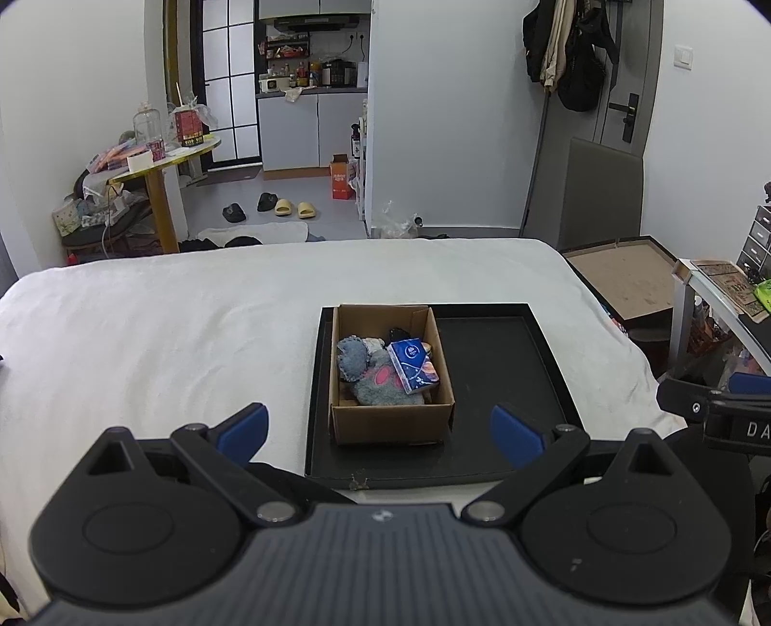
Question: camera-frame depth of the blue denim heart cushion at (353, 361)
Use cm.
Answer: About 49.3 cm from the camera.

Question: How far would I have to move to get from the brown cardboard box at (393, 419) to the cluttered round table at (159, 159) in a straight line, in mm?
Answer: ~1073 mm

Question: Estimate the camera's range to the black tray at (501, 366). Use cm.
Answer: 59.4 cm or so.

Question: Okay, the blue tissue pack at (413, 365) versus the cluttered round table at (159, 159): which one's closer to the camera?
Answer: The blue tissue pack is nearer the lens.

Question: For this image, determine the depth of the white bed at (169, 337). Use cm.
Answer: It's roughly 63.6 cm from the lens.

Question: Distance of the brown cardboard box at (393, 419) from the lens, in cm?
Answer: I'd say 42.5 cm.

